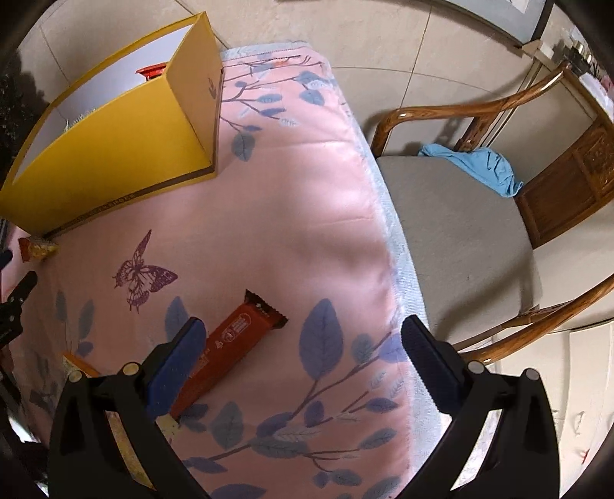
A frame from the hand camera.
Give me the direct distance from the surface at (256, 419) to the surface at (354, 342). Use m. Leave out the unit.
0.095

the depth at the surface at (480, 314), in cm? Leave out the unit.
40.3

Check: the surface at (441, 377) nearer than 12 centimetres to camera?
yes

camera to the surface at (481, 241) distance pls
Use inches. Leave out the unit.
18.0

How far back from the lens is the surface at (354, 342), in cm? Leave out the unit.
16.0

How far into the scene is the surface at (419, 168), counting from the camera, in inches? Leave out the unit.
20.5

